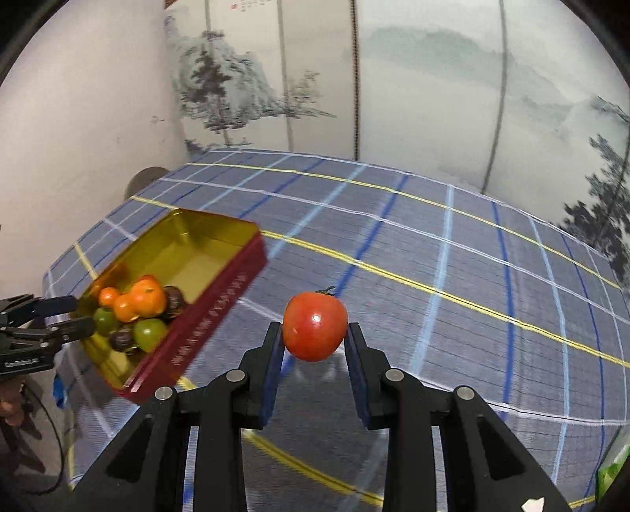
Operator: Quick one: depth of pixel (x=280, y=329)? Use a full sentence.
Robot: In camera coordinates, pixel (x=280, y=329) has a depth of 4.4 inches.
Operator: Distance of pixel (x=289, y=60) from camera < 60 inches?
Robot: yes
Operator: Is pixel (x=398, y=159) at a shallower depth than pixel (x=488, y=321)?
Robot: no
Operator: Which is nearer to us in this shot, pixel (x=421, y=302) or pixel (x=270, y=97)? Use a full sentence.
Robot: In the depth comparison of pixel (x=421, y=302) and pixel (x=270, y=97), the closer one is pixel (x=421, y=302).
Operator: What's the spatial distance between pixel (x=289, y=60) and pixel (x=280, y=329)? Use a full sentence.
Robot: Pixel (x=280, y=329) lies at a distance from pixel (x=289, y=60) of about 48.2 inches.
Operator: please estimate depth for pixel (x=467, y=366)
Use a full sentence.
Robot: Pixel (x=467, y=366) is at a depth of 7.1 inches.
